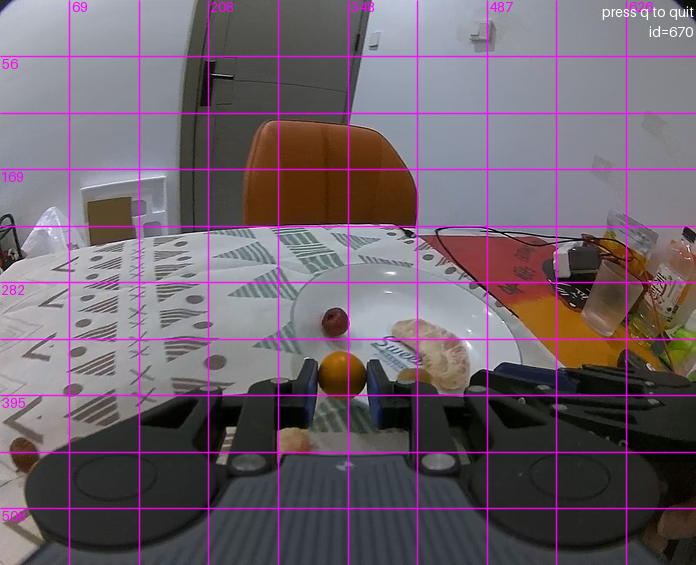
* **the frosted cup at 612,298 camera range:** 36.8 cm
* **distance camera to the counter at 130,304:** 27.7 cm
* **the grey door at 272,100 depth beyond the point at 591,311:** 96.2 cm
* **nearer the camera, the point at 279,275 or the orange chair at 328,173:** The point at 279,275
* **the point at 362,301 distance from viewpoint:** 32.4 cm
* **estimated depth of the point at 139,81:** 101.4 cm
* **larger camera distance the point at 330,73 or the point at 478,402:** The point at 330,73
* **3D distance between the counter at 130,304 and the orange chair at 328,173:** 60.2 cm
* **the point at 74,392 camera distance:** 17.3 cm
